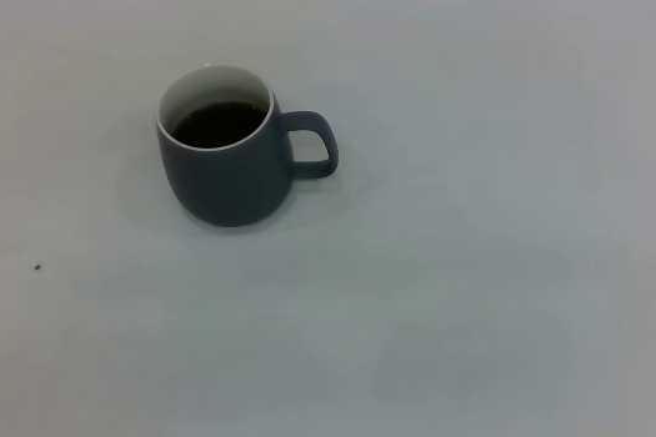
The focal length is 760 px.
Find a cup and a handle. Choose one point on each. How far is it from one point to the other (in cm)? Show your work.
Cup: at (230, 186), depth ≈ 54.0 cm
Handle: at (294, 121), depth ≈ 55.2 cm
Difference in the image plane ≈ 6.6 cm
Depth difference = 55.2 − 54.0 = 1.2 cm
Total distance = √(difference in the image plane² + depth difference²) = √(6.6² + 1.2²) = 6.7 cm
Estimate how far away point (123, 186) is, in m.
0.608
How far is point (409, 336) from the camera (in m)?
0.537
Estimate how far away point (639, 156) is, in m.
0.614
